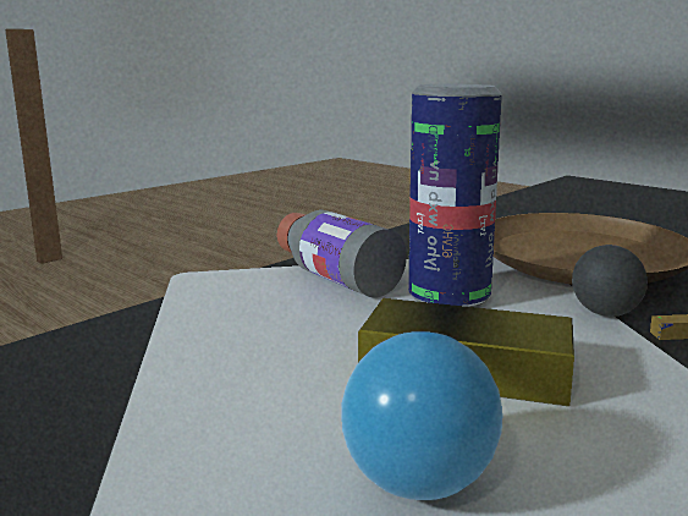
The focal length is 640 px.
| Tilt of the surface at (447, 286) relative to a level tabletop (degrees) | 90 |
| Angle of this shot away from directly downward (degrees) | 72 |
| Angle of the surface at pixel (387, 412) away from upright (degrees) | 27 |
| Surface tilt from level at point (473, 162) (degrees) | 90 |
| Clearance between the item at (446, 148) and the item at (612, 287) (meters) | 0.05 |
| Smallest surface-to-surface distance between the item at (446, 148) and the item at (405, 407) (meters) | 0.13 |
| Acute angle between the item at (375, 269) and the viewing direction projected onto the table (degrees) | 38 |
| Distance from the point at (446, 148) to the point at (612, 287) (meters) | 0.12 |
